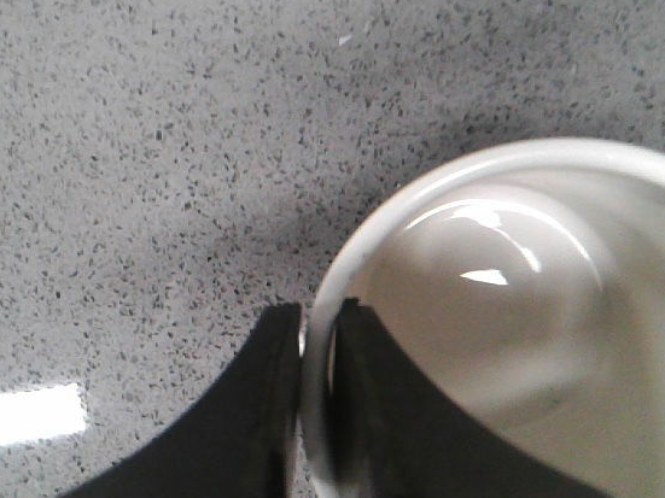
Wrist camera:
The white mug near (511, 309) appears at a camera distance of 19.0 cm.
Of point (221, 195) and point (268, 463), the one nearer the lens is point (268, 463).
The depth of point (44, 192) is 22.8 cm.
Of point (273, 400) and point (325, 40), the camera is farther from point (325, 40).
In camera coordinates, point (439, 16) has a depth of 19.7 cm.
